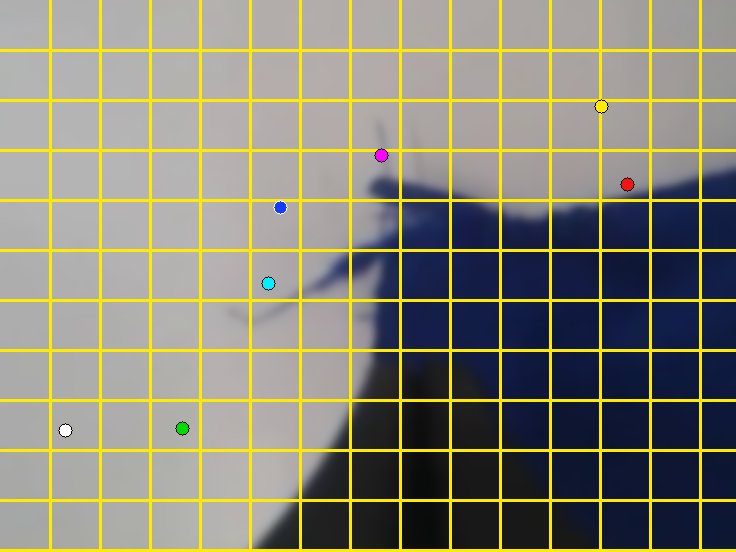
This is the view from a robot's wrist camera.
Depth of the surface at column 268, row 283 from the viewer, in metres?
0.189 m
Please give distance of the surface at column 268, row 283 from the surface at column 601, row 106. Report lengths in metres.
0.075 m
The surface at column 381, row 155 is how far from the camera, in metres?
0.190 m
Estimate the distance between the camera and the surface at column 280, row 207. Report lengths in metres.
0.192 m
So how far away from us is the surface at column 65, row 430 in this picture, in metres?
0.191 m
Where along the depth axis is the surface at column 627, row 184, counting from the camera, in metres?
0.176 m
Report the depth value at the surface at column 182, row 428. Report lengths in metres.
0.186 m
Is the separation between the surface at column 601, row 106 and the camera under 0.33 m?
Yes
